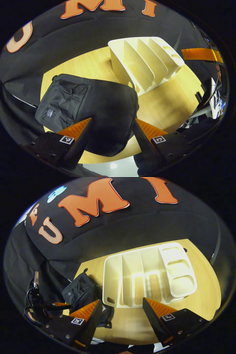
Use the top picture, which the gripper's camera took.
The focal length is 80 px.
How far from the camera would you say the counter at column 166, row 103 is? ~34.2 centimeters.
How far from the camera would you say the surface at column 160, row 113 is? ~31.8 centimeters.
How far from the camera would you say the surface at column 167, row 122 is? ~29.6 centimeters.
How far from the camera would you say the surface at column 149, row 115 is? ~31.6 centimeters.
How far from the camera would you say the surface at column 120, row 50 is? ~34.8 centimeters.
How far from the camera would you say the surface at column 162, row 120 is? ~30.2 centimeters.
